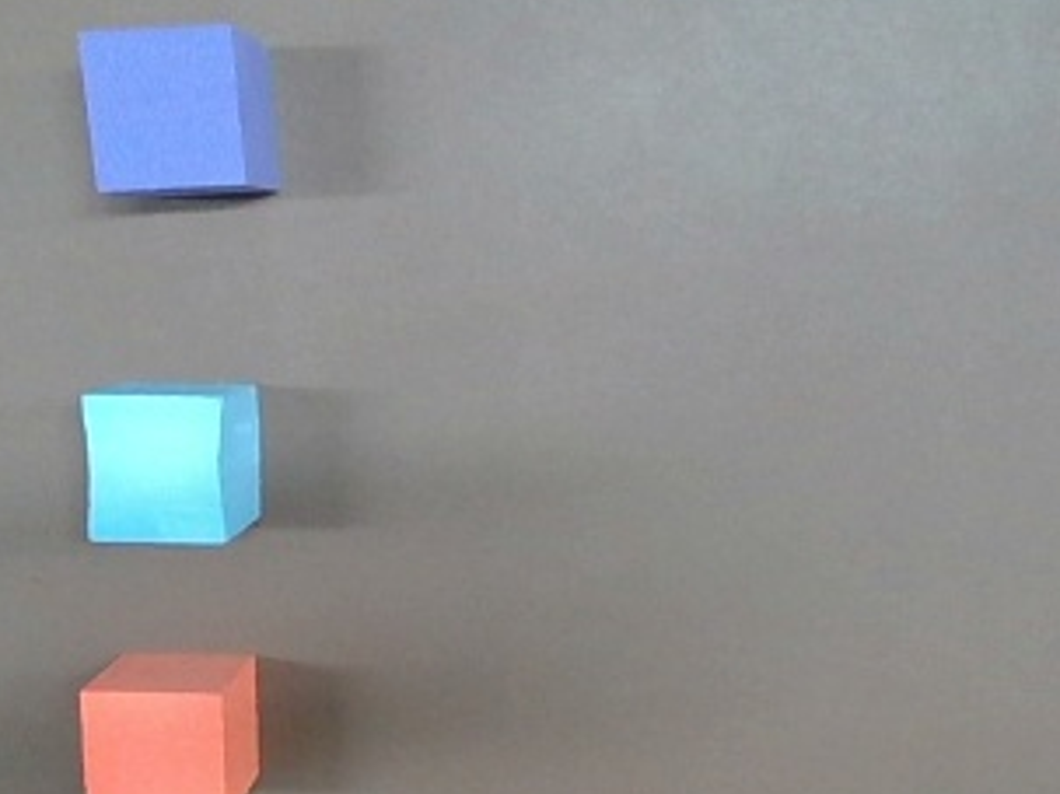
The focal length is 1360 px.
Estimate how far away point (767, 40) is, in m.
0.567
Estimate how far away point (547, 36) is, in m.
0.568
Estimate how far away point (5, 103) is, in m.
0.577
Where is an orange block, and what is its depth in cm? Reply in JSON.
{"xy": [173, 746], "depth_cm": 58.3}
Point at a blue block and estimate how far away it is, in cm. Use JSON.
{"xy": [180, 110], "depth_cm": 52.0}
